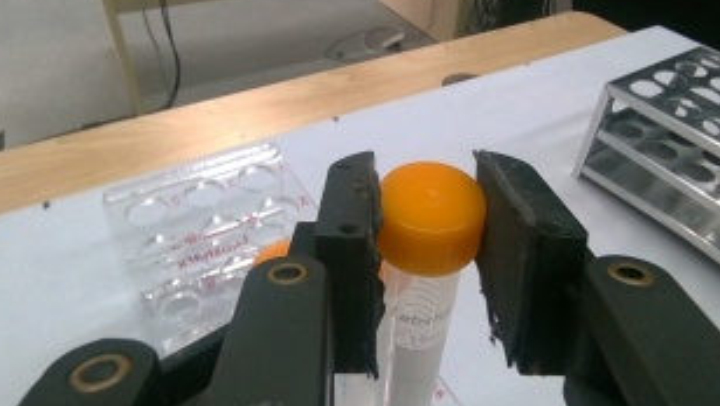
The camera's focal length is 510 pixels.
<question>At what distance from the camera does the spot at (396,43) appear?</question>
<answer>~195.9 cm</answer>
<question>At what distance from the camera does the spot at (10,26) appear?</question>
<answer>~205.7 cm</answer>
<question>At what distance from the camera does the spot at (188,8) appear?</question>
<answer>~215.1 cm</answer>
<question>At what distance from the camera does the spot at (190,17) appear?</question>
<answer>~209.2 cm</answer>
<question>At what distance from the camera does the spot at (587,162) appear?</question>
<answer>~33.1 cm</answer>
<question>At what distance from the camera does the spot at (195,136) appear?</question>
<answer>~40.1 cm</answer>
